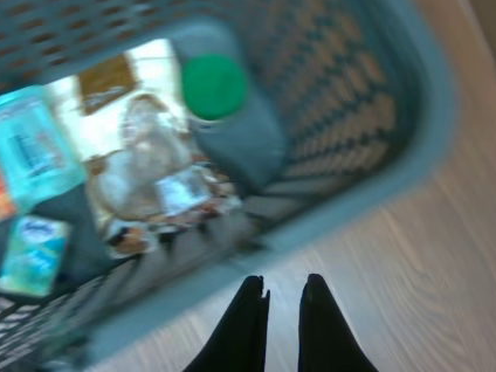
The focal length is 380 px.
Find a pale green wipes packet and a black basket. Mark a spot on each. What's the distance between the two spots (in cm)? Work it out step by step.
Pale green wipes packet: at (41, 167), depth ≈ 39.7 cm
Black basket: at (11, 19), depth ≈ 32.5 cm
Offset across the image ≈ 13.0 cm
Depth offset = 39.7 - 32.5 = 7.2 cm
Straight-line distance = √(offset across the image² + depth offset²) = √(13.0² + 7.2²) = 14.9 cm
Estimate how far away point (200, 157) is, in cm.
42.7
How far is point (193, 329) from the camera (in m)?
0.451
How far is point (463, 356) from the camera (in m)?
0.503
